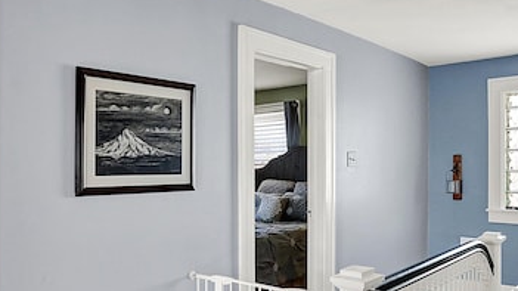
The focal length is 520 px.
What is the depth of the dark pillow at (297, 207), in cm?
539.6
